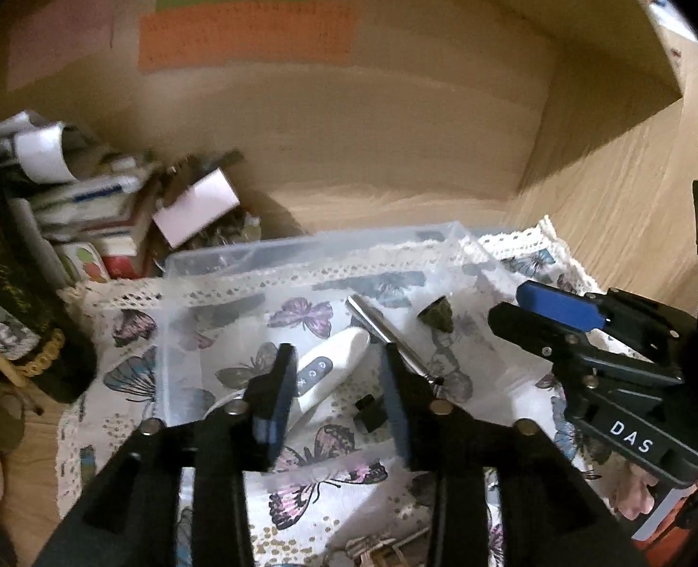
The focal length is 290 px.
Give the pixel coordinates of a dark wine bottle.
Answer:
(2, 276)

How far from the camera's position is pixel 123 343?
0.19m

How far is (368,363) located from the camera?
22.3cm

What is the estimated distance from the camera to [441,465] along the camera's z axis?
0.191 feet

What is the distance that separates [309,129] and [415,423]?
0.28 m

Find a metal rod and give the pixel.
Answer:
(386,337)

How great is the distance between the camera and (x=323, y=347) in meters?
0.21

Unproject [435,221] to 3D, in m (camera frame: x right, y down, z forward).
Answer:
(0.129, -0.092, 0.416)

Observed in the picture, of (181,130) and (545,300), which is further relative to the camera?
(181,130)

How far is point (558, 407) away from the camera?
209mm

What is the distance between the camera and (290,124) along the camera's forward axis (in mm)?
260

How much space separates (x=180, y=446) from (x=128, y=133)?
0.935ft

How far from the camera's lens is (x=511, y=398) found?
21.6cm

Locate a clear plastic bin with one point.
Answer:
(263,255)

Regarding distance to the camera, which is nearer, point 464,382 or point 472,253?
point 464,382

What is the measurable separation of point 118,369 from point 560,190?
0.56 m

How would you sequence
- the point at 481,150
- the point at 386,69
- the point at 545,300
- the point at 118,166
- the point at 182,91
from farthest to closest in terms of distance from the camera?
1. the point at 481,150
2. the point at 386,69
3. the point at 182,91
4. the point at 118,166
5. the point at 545,300

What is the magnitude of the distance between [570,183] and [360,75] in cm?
32.5

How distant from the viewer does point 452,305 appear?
289 mm

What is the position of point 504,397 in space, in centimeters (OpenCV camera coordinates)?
(13.7, 10.0, 21.7)
